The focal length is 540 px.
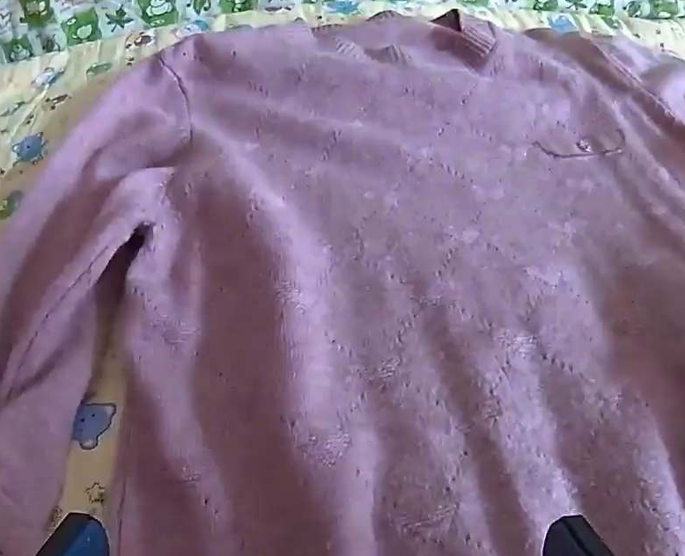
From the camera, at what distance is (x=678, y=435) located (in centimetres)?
19.3

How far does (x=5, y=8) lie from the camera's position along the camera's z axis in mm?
470

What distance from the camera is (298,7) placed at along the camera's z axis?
1.716ft

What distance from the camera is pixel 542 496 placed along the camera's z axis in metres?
0.178

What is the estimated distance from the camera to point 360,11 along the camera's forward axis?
1.687 ft

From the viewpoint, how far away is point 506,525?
0.171m

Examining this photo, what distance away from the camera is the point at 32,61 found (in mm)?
515

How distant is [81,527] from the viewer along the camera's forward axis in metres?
0.086

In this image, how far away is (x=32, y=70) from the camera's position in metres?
0.508
